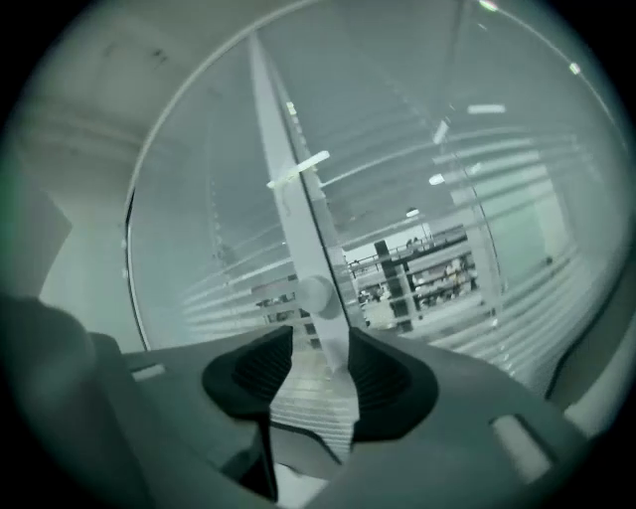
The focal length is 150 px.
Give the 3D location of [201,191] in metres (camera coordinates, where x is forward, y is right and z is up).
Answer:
(0.247, -0.242, 0.127)

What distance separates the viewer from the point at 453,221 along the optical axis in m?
0.118

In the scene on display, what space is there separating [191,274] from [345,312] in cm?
32.6

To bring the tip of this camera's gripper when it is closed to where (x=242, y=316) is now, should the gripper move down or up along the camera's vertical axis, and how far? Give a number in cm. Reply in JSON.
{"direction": "down", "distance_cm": 4.9}

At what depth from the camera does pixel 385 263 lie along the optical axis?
0.463 ft

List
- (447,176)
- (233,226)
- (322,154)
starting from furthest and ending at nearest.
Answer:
(233,226), (322,154), (447,176)

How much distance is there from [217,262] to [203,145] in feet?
0.976

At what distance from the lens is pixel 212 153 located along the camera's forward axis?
0.239 metres

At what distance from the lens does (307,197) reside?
0.144 meters

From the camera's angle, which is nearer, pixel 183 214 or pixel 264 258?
pixel 264 258

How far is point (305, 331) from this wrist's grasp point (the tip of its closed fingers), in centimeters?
8.3

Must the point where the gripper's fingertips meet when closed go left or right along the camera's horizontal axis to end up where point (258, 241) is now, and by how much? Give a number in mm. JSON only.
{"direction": "left", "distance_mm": 78}

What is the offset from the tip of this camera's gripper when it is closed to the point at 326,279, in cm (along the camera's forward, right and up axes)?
(2.5, 1.3, 2.9)

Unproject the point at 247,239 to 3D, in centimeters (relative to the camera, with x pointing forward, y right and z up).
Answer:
(20.8, -10.5, 2.1)

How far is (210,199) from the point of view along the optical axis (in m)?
0.236

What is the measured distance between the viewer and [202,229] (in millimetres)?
247

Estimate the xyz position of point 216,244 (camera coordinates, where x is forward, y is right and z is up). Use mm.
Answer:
(234, -182, 17)

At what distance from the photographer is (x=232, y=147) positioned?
215 millimetres

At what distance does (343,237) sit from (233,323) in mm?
234

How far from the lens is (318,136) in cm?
16.0

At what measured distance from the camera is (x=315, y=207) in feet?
0.485

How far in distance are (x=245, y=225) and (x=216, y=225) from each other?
0.078 metres

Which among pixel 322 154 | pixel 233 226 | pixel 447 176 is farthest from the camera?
pixel 233 226

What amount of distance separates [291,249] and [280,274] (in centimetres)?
6.0

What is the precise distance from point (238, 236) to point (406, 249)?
0.228 metres

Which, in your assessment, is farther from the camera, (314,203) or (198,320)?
(198,320)

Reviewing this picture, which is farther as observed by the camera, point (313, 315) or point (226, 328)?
point (226, 328)
